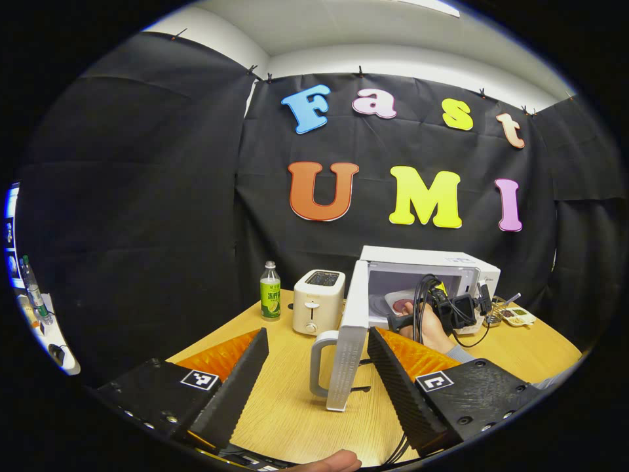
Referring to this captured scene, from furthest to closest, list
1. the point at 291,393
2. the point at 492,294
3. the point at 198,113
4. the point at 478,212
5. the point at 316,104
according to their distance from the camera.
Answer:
1. the point at 316,104
2. the point at 478,212
3. the point at 198,113
4. the point at 492,294
5. the point at 291,393

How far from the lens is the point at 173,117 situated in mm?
559

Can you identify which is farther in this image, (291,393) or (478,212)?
(478,212)

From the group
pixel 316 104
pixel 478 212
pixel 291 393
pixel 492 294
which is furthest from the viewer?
pixel 316 104

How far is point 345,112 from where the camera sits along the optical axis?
34.21 inches

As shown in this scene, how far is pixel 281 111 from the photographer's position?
35.96 inches

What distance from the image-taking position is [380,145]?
849mm

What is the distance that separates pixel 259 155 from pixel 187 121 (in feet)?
1.359

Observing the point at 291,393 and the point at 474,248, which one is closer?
the point at 291,393

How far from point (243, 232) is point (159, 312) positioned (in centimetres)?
57.1

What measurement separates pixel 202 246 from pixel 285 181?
0.492 metres

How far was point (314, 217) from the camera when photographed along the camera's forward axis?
35.71 inches

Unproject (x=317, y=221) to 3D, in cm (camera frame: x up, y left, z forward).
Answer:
(6.9, -1.3, 90.5)

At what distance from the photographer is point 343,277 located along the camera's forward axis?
613 millimetres

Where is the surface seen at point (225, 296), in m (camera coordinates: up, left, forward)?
(-0.322, 0.426, 0.890)

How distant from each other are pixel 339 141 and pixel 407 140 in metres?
0.322

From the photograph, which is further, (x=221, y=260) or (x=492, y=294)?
(x=221, y=260)

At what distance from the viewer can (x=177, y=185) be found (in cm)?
66.0

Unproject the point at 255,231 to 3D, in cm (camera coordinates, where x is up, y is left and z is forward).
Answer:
(2.3, 27.6, 95.7)

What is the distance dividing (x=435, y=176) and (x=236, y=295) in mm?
1143

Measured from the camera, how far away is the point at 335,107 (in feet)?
2.869

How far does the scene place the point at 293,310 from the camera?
0.524m

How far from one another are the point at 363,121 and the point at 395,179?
37.2cm
